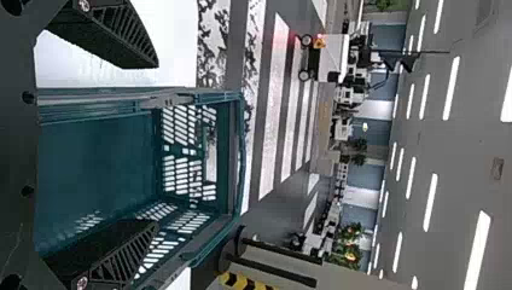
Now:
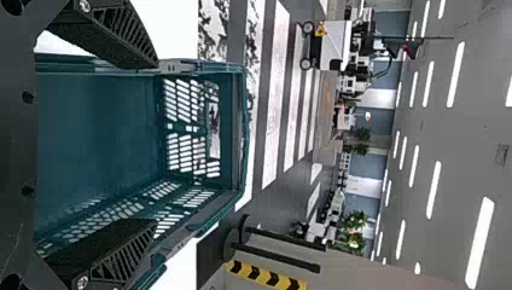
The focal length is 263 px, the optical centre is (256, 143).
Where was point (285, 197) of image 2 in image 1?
[282, 208]
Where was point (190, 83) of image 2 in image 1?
[187, 107]
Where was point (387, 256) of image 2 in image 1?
[384, 268]
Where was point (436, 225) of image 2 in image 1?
[433, 238]
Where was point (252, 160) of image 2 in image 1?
[250, 170]
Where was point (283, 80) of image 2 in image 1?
[281, 91]
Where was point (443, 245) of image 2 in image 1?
[441, 259]
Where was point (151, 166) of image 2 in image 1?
[146, 187]
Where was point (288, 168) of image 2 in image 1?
[285, 178]
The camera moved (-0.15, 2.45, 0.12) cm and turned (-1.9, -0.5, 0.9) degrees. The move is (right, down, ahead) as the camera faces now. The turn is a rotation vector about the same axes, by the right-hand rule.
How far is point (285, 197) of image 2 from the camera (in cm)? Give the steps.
Match in image 1: (282, 208)
Lens distortion: small
Without the rotation = (282, 208) rotated by (1.9, 0.5, -0.9) degrees = (285, 198)
Disparity in y = 198 − 197 = 1 px, too small to triangulate
Depth ≈ 447.6 cm
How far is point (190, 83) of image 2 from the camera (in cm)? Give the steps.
Match in image 1: (187, 107)
Lens distortion: small
Without the rotation = (187, 107) rotated by (1.9, 0.5, -0.9) degrees = (188, 99)
Disparity in y = 99 − 83 = 16 px
Pixels from centre = 99 − 143 = -44 px
Depth = (focal length × move down − pixels from centre × move ahead) / disparity = (263 × 2.45 − (-44) × 0.12) / 16 = (644.35 − (-5.28)) / 16 = 649.63 / 16 = 40.6 cm
